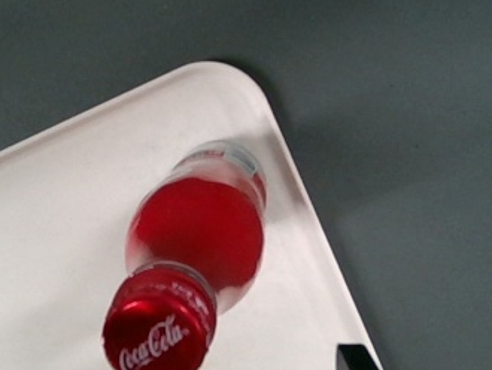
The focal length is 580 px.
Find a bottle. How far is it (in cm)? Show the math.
Position in the image: (194, 236)
Opposite edges: (126, 235), (244, 293)
Apparent span = √((244 − 126)² + (293 − 235)²) = 131 px
True span ≈ 4.7 cm
Distance = focal length × true span / apparent span = 580 × 4.7 / 131 = 20.8 cm
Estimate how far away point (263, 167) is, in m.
0.314
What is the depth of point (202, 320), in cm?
14.7
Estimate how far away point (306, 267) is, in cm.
32.0
